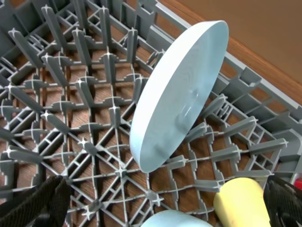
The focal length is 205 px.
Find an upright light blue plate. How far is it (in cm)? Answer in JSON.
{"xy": [179, 95], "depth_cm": 27.8}
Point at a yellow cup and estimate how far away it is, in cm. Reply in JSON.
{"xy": [246, 202], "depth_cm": 24.7}
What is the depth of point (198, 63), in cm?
26.0
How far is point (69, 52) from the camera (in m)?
0.350
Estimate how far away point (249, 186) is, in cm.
26.9
